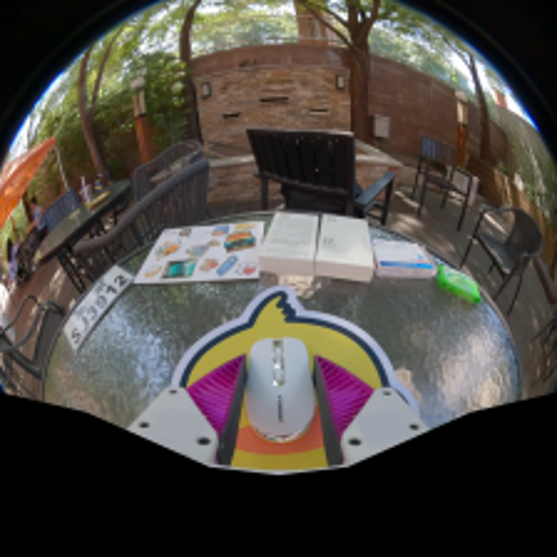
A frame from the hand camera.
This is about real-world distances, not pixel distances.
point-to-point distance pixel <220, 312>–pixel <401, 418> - 222 mm.
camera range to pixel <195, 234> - 377 mm.
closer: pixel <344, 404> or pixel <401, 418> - Pixel <401, 418>.
